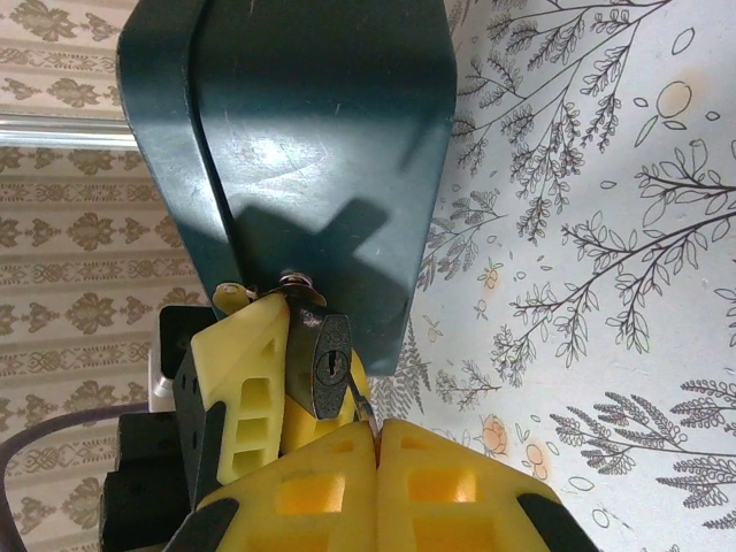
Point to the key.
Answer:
(362, 405)

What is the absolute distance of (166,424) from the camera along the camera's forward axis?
18.4 cm

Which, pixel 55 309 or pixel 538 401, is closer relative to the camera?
pixel 538 401

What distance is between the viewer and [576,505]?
156mm

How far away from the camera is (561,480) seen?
0.162 m

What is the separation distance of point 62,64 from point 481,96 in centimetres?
66.3

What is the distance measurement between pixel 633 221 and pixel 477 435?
4.96 inches

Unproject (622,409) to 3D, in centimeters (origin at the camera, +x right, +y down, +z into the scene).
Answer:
(7.7, 4.1, 13.6)

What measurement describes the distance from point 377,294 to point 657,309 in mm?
89

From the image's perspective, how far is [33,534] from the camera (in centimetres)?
62.5

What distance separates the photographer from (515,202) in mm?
177

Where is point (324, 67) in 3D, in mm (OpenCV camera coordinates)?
(-11, -50, 107)

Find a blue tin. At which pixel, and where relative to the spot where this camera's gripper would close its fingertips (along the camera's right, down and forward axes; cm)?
[300,151], offset (-1.9, -6.8, 2.5)

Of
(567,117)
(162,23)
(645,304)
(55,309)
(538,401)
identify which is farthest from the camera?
(55,309)

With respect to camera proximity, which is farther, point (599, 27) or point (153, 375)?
point (153, 375)

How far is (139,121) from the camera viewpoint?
0.360ft

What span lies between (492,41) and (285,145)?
11.6 centimetres

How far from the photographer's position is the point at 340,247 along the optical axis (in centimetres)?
14.7

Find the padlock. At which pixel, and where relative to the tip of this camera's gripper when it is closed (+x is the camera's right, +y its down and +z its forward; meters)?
[328, 368], offset (-0.014, -0.008, 0.042)

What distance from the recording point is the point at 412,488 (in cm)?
7.0
